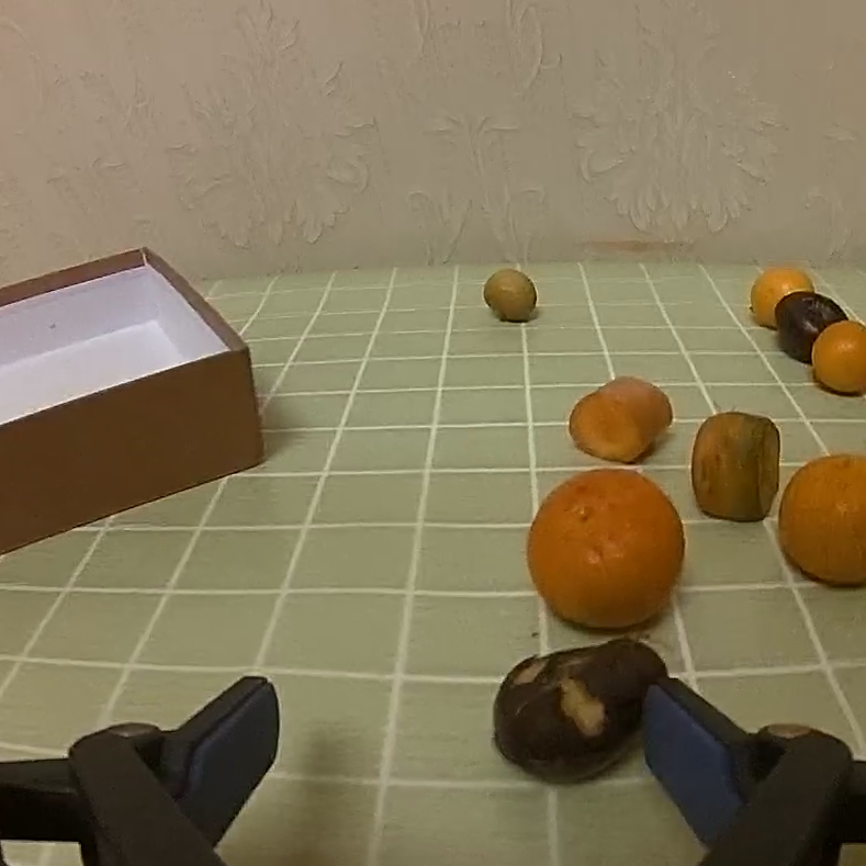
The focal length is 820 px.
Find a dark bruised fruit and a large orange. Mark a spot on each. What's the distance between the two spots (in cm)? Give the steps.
Dark bruised fruit: at (568, 712), depth ~ 16.4 cm
Large orange: at (604, 539), depth ~ 20.3 cm
Gap in the image plane ~ 3.6 cm
Depth gap = 20.3 - 16.4 = 3.9 cm
Total distance = sqrt(gap in the image plane**2 + depth gap**2) = sqrt(3.6**2 + 3.9**2) = 5.3 cm
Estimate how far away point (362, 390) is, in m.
0.353
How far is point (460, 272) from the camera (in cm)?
48.4
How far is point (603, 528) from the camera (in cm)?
20.4
